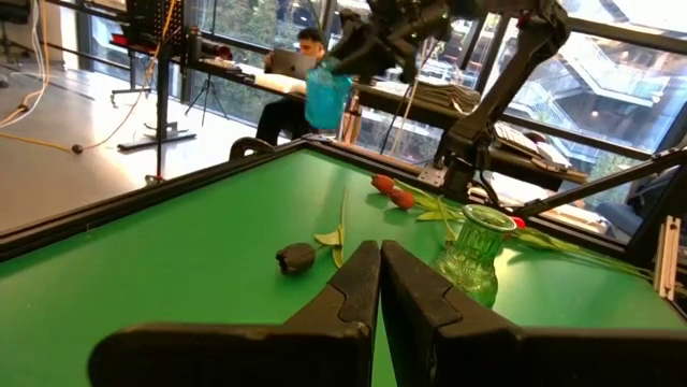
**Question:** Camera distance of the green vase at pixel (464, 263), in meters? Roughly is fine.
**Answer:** I'd say 0.34m.

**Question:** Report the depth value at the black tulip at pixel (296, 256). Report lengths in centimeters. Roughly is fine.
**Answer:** Approximately 39cm.

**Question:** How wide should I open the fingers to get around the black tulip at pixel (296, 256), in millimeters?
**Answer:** Maybe 43mm.

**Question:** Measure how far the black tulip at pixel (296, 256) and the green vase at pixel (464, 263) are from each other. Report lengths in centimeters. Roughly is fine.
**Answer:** It's about 18cm.

